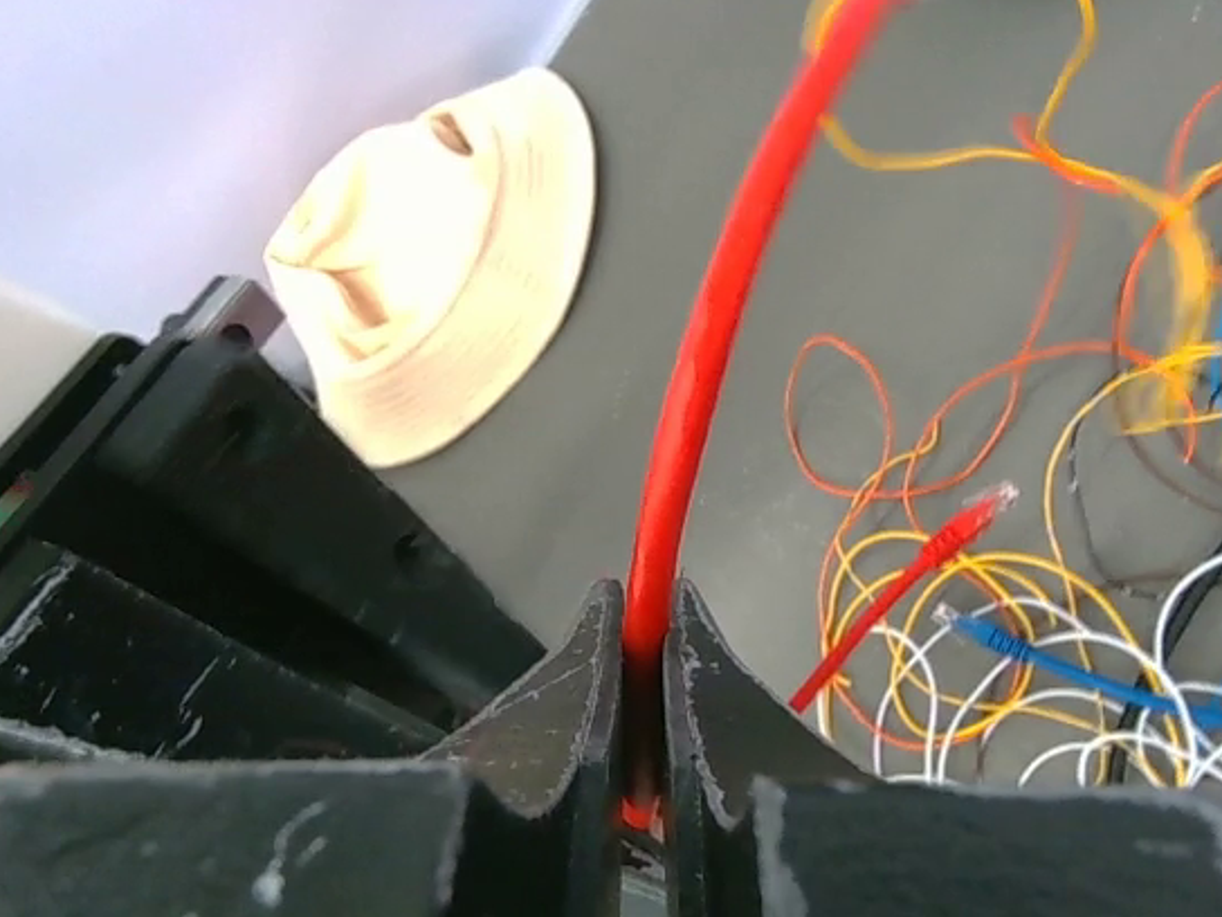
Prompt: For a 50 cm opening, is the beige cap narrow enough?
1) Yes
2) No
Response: 1

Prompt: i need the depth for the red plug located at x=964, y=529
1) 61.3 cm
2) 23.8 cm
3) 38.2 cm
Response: 3

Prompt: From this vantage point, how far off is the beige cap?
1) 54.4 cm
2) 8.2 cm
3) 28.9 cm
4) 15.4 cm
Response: 1

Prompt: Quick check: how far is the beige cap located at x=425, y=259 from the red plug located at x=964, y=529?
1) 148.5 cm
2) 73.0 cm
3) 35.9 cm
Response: 3

